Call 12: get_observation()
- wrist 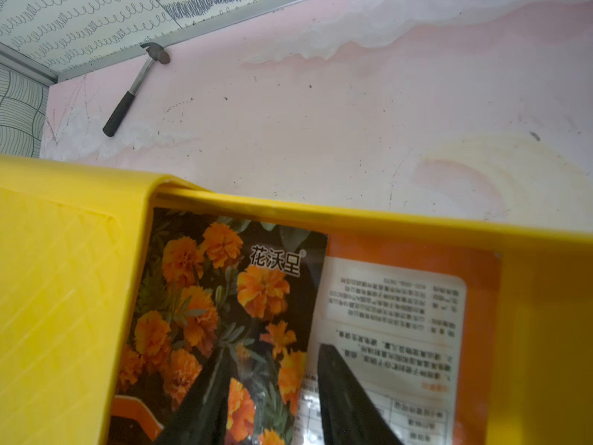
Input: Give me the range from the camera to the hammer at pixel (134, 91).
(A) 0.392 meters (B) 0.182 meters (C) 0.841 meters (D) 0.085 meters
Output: A
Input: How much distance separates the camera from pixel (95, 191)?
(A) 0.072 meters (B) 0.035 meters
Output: A
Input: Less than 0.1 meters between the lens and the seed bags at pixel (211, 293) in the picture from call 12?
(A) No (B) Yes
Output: A
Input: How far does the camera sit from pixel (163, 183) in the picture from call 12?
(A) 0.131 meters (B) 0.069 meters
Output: B
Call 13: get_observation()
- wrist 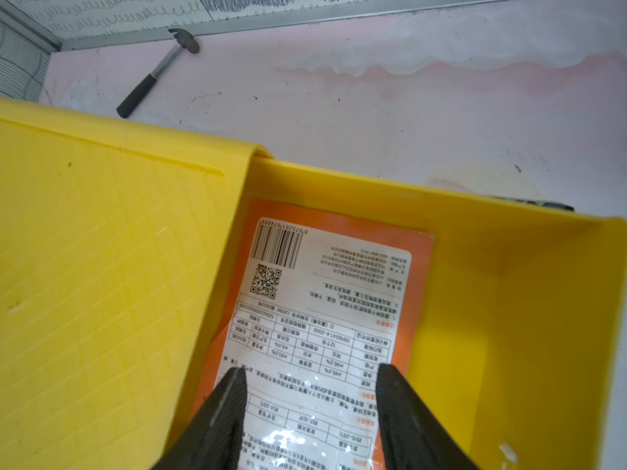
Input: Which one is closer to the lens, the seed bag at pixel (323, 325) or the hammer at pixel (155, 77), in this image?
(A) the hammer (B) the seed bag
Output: B
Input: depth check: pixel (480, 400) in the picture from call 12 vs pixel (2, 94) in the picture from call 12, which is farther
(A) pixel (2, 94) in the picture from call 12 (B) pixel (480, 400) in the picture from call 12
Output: A
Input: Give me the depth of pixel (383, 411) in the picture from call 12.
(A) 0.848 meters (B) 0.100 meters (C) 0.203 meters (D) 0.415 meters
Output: B
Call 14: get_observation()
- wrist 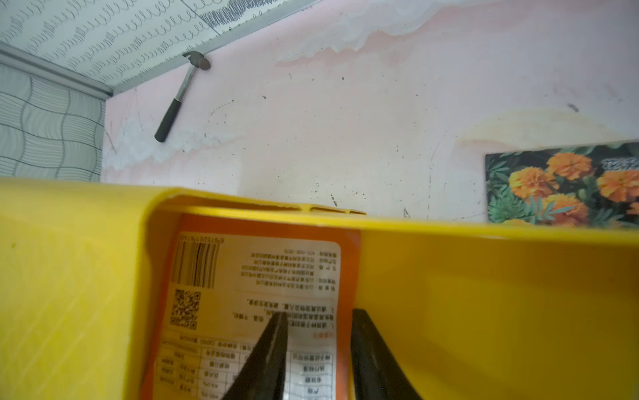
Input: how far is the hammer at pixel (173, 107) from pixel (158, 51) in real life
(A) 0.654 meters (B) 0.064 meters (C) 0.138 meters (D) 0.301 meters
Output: C
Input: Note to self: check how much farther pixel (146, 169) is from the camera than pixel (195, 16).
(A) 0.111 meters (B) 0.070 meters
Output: B
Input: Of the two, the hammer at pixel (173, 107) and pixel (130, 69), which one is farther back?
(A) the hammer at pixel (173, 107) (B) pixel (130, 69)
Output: B
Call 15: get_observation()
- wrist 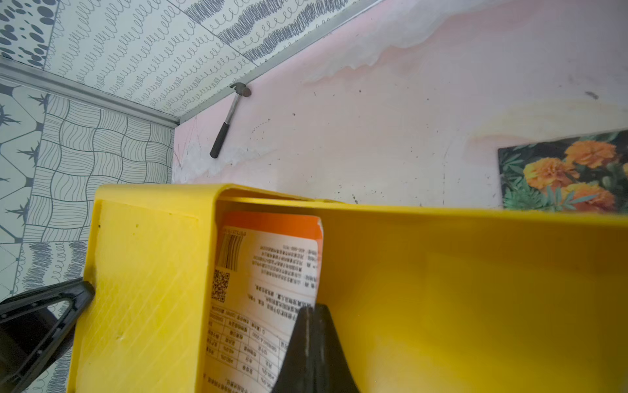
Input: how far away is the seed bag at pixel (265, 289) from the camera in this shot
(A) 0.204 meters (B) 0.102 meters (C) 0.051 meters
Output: B
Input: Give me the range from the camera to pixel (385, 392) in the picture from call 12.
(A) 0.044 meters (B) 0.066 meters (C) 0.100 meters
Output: C
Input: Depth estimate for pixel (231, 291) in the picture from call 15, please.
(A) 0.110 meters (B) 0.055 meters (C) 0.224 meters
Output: A
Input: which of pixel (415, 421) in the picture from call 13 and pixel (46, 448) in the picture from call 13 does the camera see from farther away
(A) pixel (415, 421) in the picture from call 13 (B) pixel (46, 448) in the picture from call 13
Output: B
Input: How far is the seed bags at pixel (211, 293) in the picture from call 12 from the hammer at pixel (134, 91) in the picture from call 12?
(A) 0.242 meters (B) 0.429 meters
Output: B
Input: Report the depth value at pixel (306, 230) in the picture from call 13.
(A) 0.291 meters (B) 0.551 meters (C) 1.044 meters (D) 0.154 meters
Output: D
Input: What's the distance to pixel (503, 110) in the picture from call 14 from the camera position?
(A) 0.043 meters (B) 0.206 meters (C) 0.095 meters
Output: B
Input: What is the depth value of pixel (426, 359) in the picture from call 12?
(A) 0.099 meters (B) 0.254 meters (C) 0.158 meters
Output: A
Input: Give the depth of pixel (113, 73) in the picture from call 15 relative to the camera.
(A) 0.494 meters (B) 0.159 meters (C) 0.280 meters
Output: A
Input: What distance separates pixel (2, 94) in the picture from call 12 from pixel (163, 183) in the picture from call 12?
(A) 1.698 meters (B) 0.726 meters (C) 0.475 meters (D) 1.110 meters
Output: B
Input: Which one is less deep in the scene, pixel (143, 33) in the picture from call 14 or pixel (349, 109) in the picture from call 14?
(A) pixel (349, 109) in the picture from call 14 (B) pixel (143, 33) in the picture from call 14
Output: A
